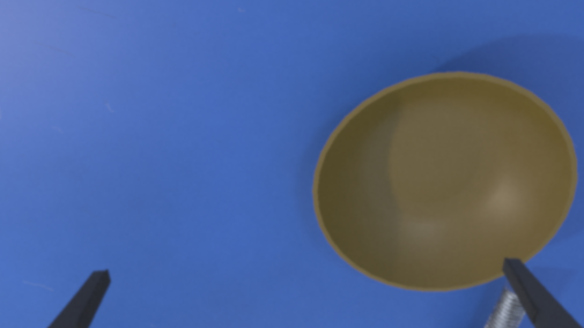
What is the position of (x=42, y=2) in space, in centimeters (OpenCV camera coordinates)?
(-14.7, -9.5, 29.4)

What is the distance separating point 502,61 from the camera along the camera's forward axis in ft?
0.945

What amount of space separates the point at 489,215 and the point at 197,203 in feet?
0.657

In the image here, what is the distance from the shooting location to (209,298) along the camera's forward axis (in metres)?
0.401

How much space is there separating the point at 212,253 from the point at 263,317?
0.073 m

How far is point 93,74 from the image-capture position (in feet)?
1.029

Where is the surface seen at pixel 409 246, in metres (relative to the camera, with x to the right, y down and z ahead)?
(0.080, 0.056, 0.336)

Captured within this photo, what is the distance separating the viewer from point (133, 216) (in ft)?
1.202

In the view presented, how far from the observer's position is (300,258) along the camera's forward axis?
1.225 ft

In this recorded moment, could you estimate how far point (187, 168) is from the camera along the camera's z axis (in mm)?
342

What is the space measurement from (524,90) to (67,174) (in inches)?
11.75

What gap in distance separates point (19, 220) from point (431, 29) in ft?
1.056

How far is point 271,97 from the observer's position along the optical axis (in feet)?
1.022

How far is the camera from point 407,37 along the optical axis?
0.286 m

